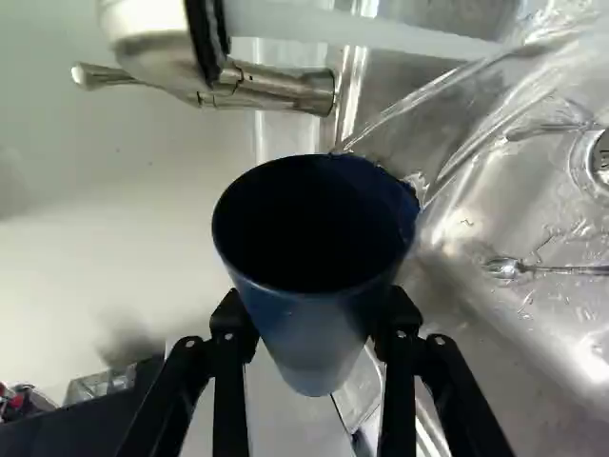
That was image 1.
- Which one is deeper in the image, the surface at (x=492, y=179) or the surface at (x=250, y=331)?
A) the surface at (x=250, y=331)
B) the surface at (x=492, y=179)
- B
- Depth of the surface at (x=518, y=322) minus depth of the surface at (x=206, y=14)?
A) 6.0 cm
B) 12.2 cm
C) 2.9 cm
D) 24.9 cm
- D
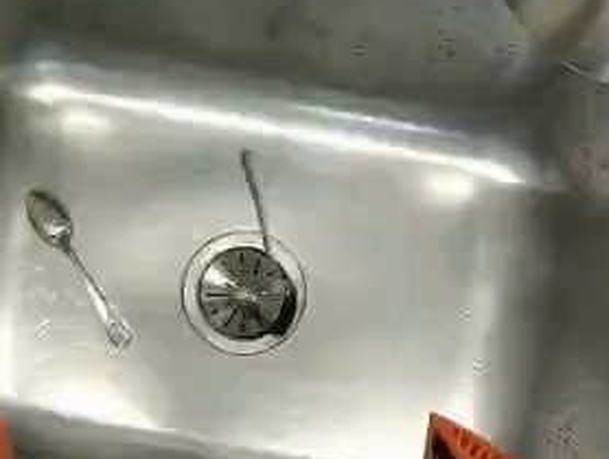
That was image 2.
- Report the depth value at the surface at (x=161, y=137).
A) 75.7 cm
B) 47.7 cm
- B
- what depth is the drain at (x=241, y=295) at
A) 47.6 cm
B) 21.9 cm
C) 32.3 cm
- A
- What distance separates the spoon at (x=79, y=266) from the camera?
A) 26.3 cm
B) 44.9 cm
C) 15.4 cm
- B
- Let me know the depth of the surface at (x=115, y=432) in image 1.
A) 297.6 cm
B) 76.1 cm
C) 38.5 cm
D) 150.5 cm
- C
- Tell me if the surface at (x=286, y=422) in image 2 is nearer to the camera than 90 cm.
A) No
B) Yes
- B
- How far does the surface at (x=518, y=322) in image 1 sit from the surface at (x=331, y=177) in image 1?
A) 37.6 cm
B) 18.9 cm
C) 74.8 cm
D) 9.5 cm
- A
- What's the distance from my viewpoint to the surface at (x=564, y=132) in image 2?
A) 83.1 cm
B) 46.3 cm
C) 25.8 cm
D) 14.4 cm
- B
